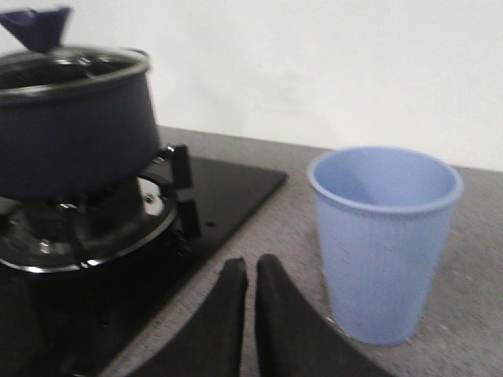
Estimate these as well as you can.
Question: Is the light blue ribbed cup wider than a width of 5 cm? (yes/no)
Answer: yes

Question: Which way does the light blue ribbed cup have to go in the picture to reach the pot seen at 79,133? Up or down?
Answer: up

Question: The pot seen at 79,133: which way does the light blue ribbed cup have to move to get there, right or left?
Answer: left

